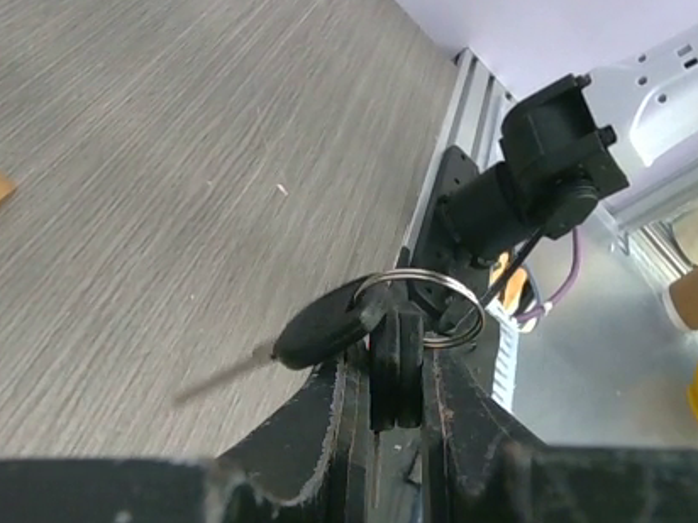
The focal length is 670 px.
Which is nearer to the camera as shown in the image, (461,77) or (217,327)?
(217,327)

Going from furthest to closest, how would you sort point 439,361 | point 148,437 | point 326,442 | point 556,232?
point 556,232 → point 148,437 → point 439,361 → point 326,442

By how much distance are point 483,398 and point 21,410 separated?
0.219 m

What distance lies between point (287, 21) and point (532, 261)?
301 millimetres

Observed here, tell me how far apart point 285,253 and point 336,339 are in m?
0.273

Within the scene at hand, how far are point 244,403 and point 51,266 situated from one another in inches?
4.20

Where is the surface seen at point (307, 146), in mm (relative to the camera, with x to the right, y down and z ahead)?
(-28, -79, 461)

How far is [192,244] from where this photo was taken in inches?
13.92

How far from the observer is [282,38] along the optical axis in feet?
1.656

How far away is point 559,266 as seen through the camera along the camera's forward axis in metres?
0.645

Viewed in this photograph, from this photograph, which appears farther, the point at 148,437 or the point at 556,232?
the point at 556,232

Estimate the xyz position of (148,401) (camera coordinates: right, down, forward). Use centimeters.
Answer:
(-8.7, 6.1, 29.7)

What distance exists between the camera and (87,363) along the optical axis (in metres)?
0.287

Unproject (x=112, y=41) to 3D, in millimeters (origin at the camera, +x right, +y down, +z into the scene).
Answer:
(-132, -124, 386)

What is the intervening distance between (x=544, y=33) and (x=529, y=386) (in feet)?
1.375

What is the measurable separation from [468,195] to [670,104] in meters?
0.158

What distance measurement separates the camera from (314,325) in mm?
133

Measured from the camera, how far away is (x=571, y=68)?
743 millimetres

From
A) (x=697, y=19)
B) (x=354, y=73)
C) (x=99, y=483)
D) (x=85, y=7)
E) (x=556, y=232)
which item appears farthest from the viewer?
(x=697, y=19)

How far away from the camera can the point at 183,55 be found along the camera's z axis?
1.384 feet

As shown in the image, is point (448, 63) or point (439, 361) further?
point (448, 63)

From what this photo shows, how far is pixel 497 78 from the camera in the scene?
0.771 meters

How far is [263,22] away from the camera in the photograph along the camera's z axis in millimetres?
499
